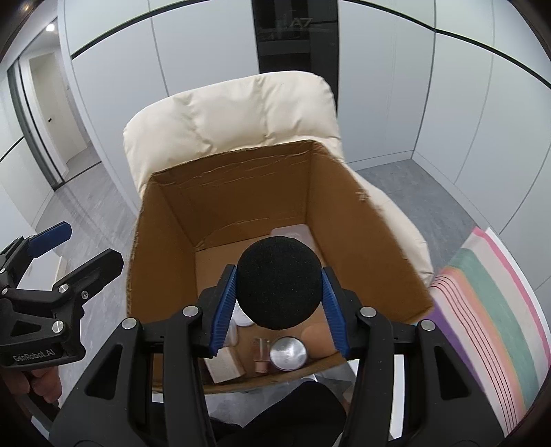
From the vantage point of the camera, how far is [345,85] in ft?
2.761

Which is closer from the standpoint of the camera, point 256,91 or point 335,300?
point 335,300

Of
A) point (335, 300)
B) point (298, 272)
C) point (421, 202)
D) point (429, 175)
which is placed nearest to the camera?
point (335, 300)

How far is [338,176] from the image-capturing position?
0.279 metres

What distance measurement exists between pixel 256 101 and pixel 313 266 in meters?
0.443

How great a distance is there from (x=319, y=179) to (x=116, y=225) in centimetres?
136.4

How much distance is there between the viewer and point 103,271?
9.1 cm

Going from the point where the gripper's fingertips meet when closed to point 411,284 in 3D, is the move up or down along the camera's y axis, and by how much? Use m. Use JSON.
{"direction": "down", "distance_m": 0.030}

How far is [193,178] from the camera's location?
32.1cm

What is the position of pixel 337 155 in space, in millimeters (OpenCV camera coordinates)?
(142, -141, 466)

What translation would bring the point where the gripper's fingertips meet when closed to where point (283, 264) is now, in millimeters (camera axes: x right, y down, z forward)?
(3, -9, -14)

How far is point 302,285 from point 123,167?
1.015 meters

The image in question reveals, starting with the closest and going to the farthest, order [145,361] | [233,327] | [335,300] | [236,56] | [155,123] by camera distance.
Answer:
[145,361] → [335,300] → [233,327] → [155,123] → [236,56]

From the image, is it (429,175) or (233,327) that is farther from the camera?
(429,175)

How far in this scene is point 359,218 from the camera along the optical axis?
9.88 inches

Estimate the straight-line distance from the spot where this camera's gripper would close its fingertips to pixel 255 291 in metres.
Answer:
0.023

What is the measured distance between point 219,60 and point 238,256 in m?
0.715

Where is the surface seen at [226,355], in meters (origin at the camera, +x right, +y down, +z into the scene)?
(-0.073, 0.204, 0.254)

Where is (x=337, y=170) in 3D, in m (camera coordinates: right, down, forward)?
(0.083, -0.062, 0.278)

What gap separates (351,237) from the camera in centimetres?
28.1

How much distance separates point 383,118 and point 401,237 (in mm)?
1031

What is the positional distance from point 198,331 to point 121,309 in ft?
3.465

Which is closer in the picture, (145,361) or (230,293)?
(145,361)

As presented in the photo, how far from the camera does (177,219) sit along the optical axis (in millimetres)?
365

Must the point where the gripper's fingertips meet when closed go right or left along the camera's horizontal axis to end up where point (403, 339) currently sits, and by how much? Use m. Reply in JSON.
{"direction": "right", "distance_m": 0.048}

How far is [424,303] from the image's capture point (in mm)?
147

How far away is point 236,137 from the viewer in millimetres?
460
